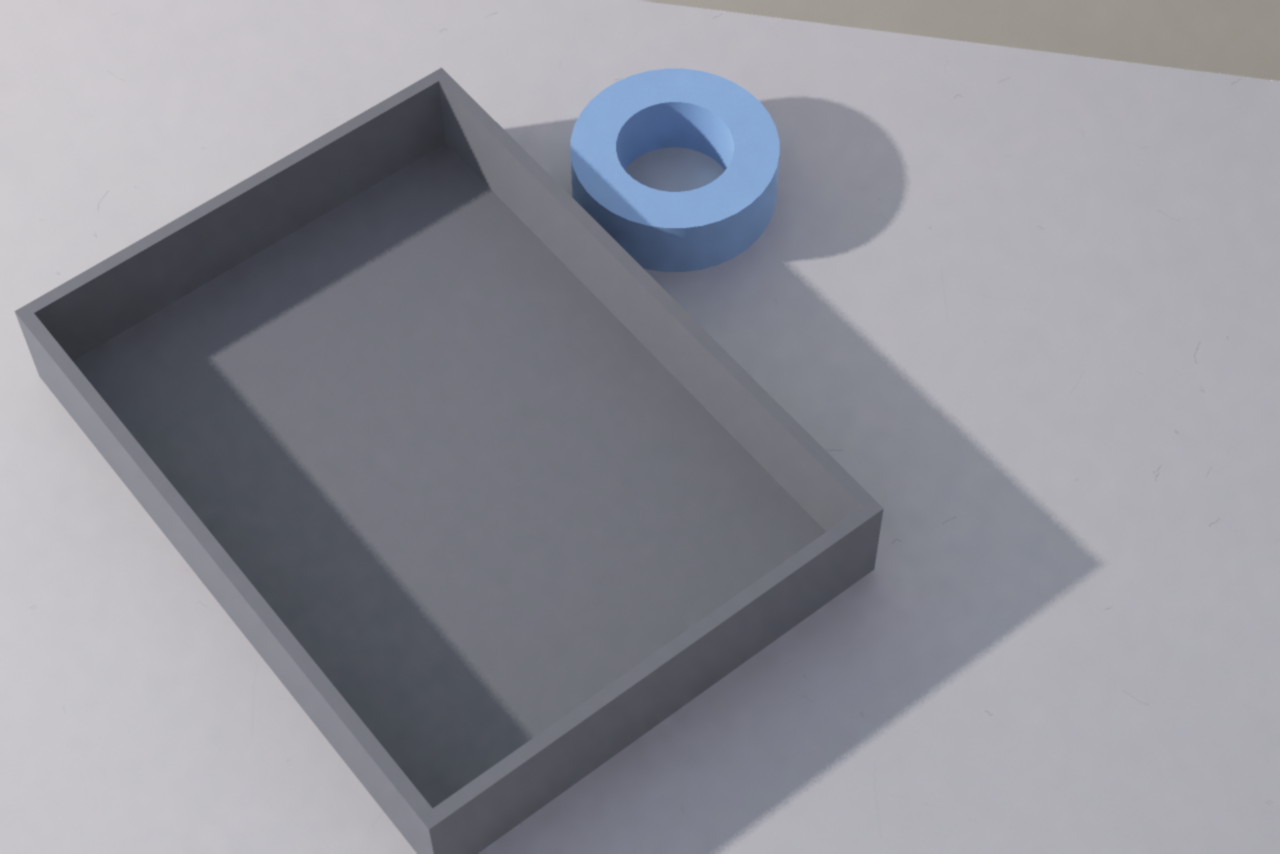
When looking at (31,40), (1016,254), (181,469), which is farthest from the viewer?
(31,40)

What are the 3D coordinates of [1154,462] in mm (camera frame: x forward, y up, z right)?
(597, -9, 132)

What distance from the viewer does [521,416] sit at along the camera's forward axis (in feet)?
1.977

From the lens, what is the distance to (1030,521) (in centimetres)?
58.8

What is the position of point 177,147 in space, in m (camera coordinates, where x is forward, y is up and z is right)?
(0.658, 0.079, -0.130)

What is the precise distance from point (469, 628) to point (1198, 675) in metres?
0.177

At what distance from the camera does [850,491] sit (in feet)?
1.834

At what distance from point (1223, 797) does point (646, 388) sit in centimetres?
17.7

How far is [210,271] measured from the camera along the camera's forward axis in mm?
625

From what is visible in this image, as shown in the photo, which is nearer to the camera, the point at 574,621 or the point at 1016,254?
the point at 574,621

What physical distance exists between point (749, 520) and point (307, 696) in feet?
0.391

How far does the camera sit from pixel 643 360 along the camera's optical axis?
61.2cm

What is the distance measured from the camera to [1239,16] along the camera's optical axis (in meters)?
0.936

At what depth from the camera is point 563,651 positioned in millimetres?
564

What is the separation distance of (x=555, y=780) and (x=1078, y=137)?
24.8 centimetres

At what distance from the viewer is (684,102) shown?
2.103 feet

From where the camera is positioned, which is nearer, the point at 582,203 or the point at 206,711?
the point at 206,711
